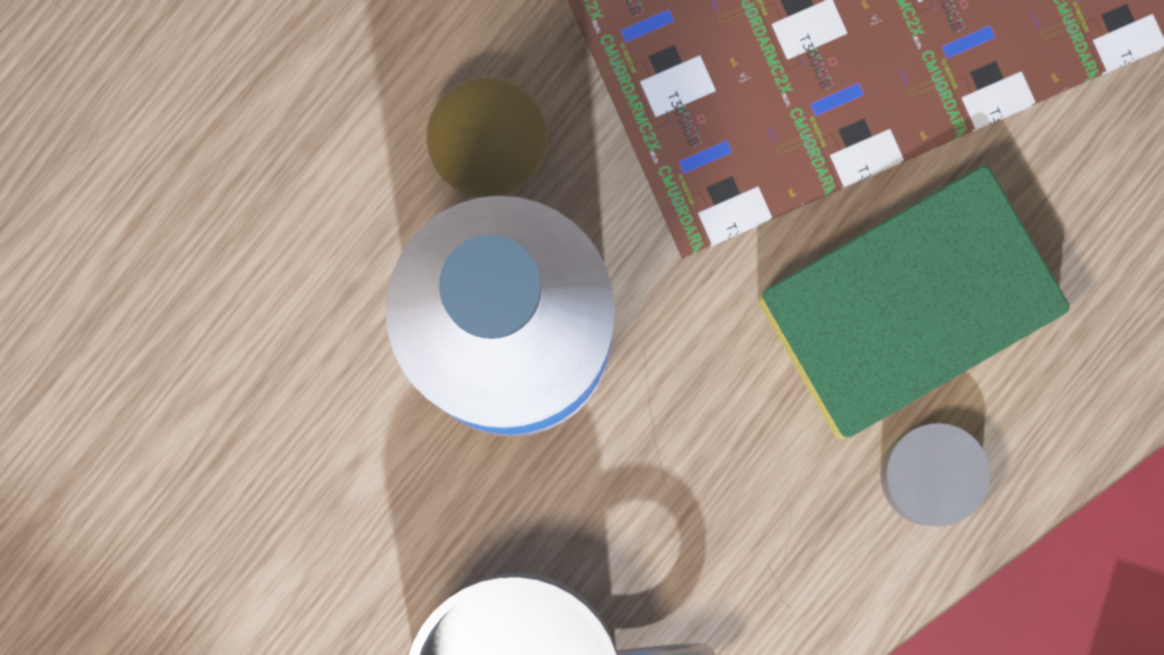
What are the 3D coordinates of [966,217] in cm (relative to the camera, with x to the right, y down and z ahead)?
(14.7, -4.2, 118.9)

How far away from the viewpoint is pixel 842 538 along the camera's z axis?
1.22m

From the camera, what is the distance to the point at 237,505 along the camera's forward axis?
3.991 feet

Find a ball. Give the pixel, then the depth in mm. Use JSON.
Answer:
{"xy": [486, 136], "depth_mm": 1178}

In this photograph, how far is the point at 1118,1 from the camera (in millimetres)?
1217

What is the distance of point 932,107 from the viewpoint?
1214 millimetres

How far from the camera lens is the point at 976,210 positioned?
118.9 centimetres

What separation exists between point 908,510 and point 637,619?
115 mm

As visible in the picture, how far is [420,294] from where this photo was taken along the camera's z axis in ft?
3.30

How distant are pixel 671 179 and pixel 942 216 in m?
0.11

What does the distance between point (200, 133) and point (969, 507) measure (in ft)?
1.09

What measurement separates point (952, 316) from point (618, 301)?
131 millimetres

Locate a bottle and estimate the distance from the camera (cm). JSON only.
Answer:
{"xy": [502, 315], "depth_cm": 91.9}

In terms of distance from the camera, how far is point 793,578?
1215mm

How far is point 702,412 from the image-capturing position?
1.22 metres

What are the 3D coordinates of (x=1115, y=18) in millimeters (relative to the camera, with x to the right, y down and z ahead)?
(208, -120, 1216)
